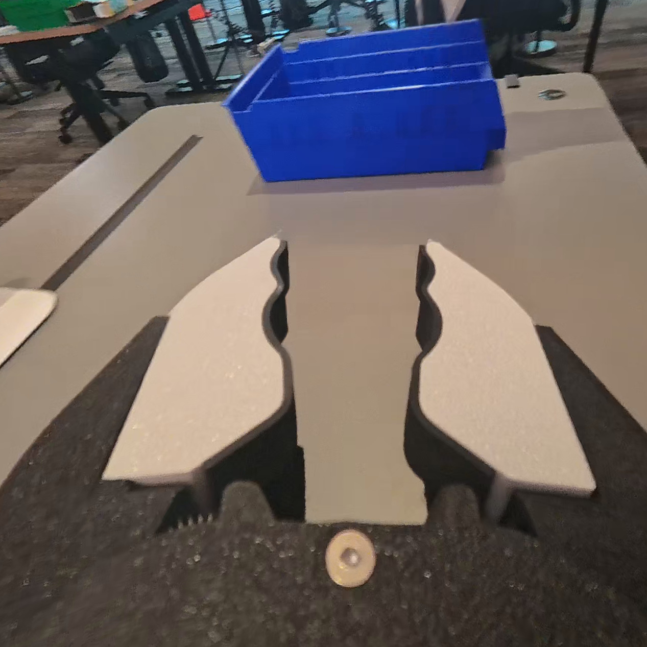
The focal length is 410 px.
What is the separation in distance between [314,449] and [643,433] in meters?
0.22

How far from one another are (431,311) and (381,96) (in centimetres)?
35.8

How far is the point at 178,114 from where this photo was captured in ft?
2.37

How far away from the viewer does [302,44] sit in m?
0.53

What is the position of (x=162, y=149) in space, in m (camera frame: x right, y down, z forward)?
(-0.249, -0.274, 0.631)

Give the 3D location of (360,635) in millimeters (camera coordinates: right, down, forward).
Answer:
(4, 32, 48)

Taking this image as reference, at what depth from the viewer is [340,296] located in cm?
35.1

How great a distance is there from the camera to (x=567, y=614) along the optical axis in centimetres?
4.8

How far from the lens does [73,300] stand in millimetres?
420

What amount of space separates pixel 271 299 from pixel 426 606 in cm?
6.7

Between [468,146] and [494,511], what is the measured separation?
0.42 metres

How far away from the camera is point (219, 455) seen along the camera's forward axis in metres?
0.07

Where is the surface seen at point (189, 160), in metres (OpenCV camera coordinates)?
(-0.191, -0.238, 0.583)

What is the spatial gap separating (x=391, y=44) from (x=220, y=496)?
23.94 inches

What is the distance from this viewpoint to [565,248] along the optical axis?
13.04 inches

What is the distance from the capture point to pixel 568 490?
0.204 ft

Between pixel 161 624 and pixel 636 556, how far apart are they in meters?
0.06

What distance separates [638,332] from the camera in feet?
0.88
